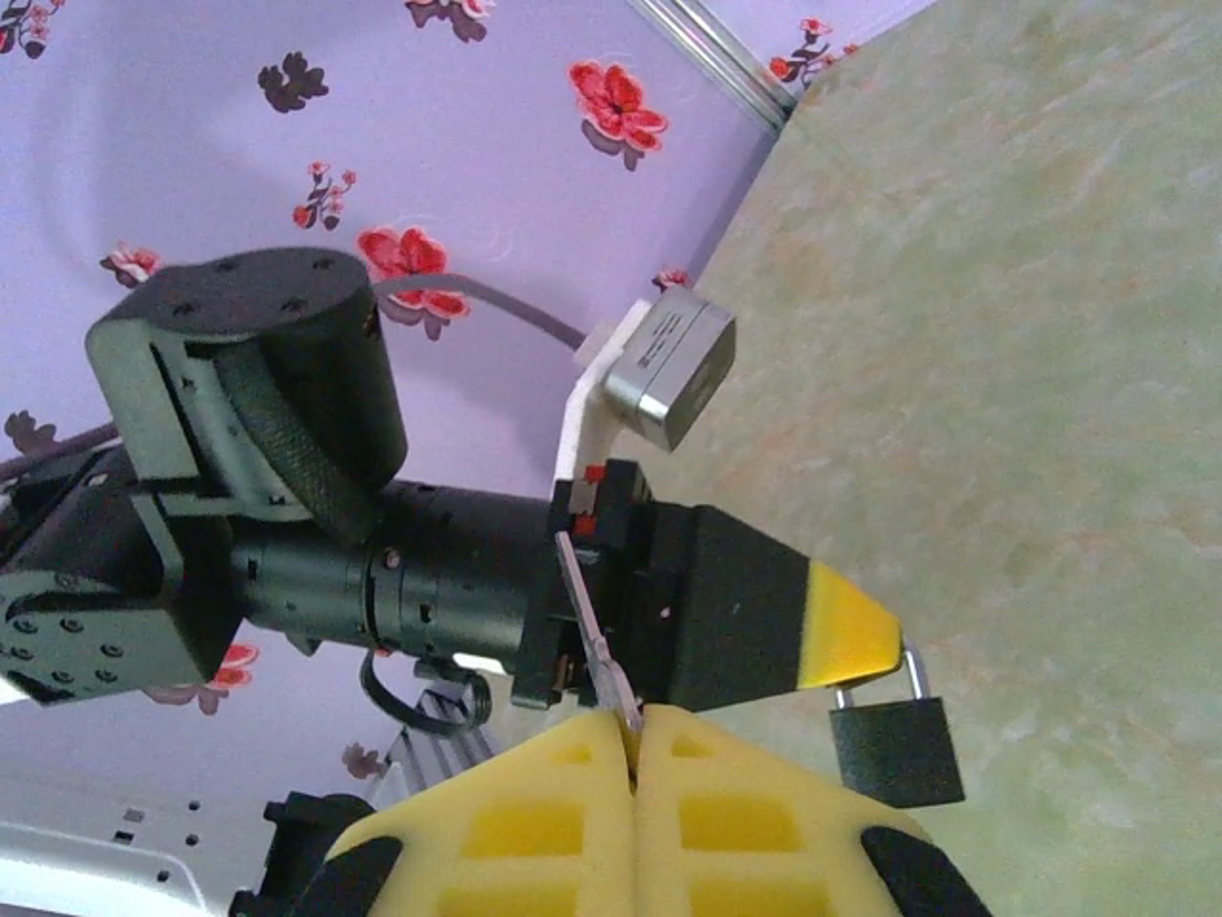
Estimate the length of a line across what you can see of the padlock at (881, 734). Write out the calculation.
Real size ≈ 3.1 cm
Edge pixels: (836, 745), (946, 719)
Size in pixels = sqrt((946 - 836)^2 + (745 - 719)^2) = 113 px
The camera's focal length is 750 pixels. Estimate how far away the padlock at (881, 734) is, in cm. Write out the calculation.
Depth = focal length * real size / size in pixels = 750 * 3.1 / 113 = 20.6 cm
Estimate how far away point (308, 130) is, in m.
0.66
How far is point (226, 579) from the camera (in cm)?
23.0
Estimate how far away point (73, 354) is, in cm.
61.3
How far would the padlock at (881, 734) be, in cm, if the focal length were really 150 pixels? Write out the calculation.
Depth = focal length * real size / size in pixels = 150 * 3.1 / 113 = 4.1 cm
